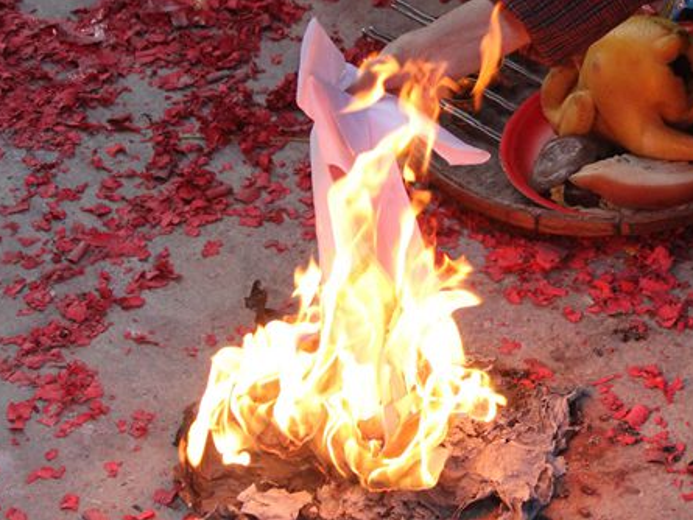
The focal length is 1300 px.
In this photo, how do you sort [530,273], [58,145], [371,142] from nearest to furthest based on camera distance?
[371,142] < [530,273] < [58,145]

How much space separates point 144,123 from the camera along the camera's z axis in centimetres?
355

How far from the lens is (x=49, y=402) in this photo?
280cm

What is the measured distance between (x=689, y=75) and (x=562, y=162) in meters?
0.35

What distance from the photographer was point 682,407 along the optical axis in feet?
8.25

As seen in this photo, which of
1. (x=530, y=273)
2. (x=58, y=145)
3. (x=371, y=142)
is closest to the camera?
(x=371, y=142)

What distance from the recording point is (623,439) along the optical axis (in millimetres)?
2472

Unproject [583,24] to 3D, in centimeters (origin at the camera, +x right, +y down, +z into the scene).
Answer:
(46, -46, 247)

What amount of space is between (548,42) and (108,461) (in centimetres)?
119

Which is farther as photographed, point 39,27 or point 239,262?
point 39,27

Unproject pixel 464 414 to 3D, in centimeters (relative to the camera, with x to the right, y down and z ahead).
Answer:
(23, 30, 253)

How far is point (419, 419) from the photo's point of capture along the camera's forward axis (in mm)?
2472

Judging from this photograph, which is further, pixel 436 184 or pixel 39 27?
pixel 39 27

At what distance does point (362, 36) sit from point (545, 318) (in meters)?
1.24

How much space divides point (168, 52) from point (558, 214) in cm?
142

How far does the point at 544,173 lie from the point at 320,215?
0.73 meters

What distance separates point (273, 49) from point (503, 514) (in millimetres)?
1833

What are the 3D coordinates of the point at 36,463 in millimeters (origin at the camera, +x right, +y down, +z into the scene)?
(-604, 396, 2687)

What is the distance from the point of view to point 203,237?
316 cm

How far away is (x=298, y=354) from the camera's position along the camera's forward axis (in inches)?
101

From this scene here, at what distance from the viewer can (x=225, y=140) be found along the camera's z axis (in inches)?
135

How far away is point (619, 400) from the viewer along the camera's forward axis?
2.55m

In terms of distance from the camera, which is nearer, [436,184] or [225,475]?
[225,475]
